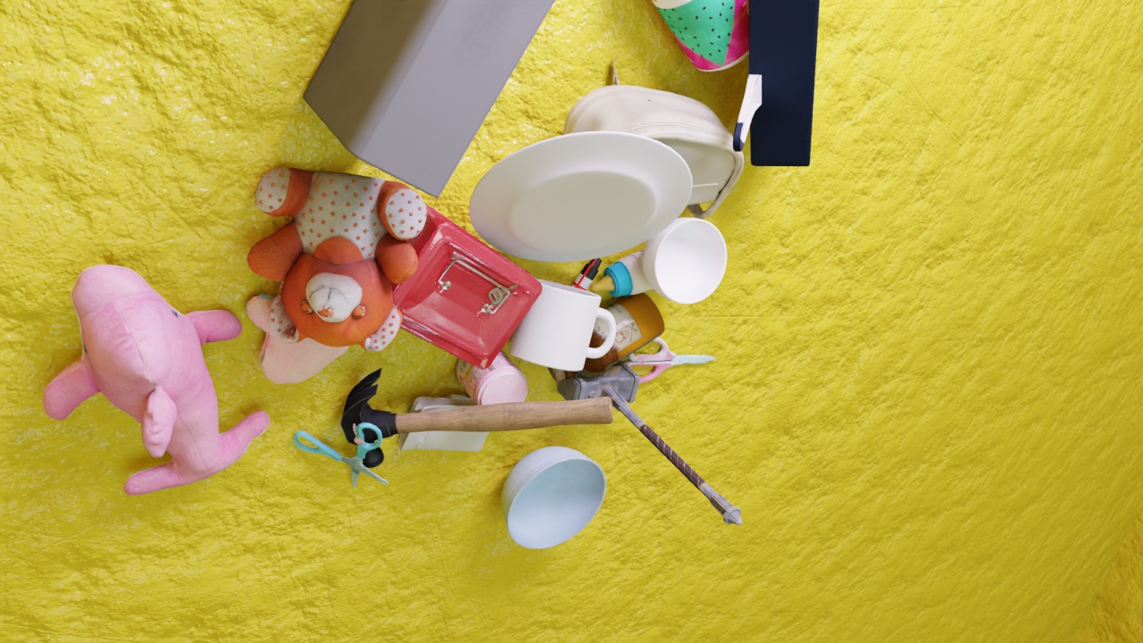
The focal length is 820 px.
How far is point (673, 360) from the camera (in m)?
1.167
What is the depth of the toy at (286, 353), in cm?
84.9
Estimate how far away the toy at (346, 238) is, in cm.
79.3
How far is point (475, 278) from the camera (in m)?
0.856
